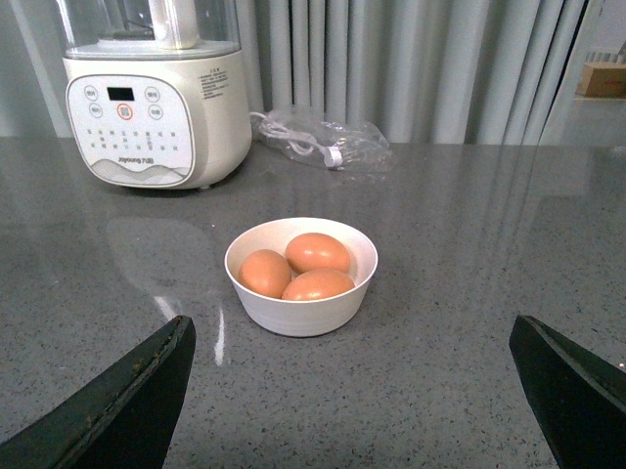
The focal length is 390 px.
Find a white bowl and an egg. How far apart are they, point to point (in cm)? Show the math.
White bowl: at (281, 317), depth ≈ 26.9 cm
Egg: at (318, 283), depth ≈ 27.6 cm
Gap across the image ≈ 3.4 cm
Depth gap = 27.6 − 26.9 = 0.7 cm
Total distance = √(gap across the image² + depth gap²) = √(3.4² + 0.7²) = 3.5 cm
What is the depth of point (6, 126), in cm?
75.9
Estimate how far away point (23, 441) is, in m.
0.061
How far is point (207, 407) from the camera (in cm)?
23.6
